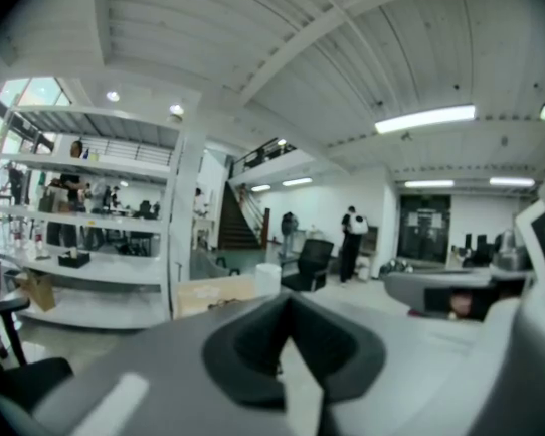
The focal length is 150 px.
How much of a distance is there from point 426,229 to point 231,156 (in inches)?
348.27

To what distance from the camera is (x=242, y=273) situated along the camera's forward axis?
2.47 m

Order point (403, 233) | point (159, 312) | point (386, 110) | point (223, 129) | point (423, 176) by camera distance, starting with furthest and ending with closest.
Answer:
point (223, 129) → point (403, 233) → point (423, 176) → point (386, 110) → point (159, 312)

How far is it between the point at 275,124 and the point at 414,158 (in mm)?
3070

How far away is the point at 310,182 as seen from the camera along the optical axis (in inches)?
189.00

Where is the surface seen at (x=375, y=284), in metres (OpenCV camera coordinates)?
(2.157, 1.420, 2.626)

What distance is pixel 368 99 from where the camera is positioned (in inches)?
56.60

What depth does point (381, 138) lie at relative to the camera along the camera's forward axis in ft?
6.58

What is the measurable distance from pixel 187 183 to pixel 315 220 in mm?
3699

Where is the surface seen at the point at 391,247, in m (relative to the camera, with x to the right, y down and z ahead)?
(3.571, 0.886, 3.731)

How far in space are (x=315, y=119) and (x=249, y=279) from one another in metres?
2.47

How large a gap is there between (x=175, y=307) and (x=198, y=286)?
0.26 meters

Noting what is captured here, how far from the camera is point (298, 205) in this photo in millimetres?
5103

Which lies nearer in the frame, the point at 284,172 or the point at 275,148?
the point at 284,172

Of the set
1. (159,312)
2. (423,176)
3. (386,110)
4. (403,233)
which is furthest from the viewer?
(403,233)

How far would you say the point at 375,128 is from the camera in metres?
1.95

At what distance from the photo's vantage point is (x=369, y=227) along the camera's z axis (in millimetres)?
3122

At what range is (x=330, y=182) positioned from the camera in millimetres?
4185

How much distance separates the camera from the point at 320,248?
1.96 m

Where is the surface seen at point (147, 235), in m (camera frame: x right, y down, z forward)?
(-1.899, 0.251, 1.968)

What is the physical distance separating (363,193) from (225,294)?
146.26 inches

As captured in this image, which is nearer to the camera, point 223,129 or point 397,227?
point 397,227

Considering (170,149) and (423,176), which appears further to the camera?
(423,176)
